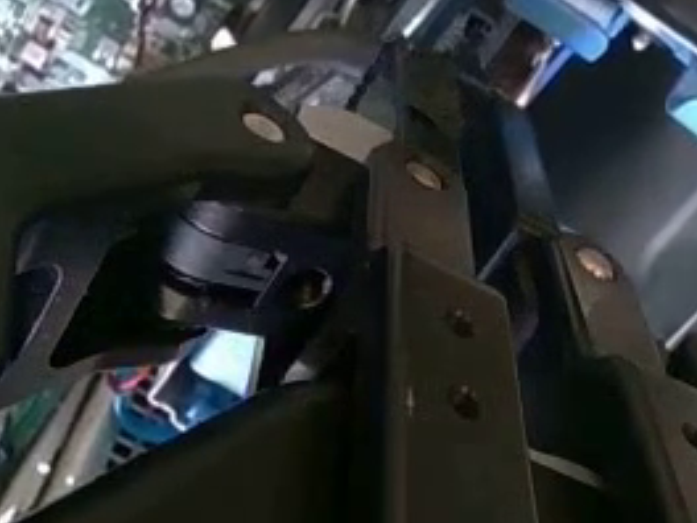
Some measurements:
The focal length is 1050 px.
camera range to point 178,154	10 cm
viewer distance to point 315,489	8 cm
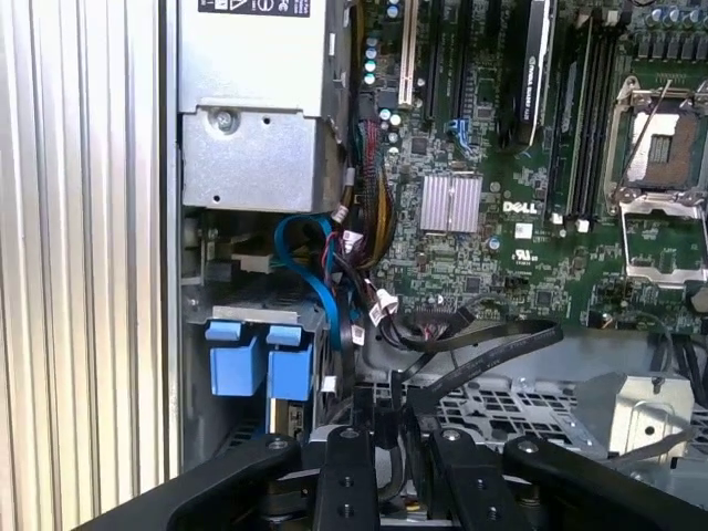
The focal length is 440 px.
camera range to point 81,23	35 cm
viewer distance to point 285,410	23 cm
